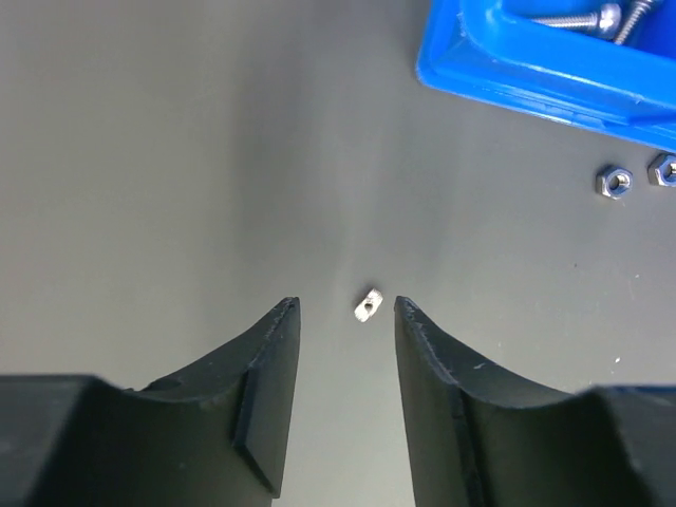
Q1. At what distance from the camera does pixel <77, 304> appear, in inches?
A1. Approximately 7.8 inches

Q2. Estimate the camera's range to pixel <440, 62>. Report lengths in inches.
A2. Approximately 5.9 inches

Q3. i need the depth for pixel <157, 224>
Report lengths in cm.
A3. Approximately 18.8 centimeters

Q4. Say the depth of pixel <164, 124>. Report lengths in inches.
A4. Approximately 7.0 inches

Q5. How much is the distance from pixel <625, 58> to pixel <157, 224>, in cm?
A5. Approximately 18.0 centimeters

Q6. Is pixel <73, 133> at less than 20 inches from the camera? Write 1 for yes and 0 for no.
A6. 1

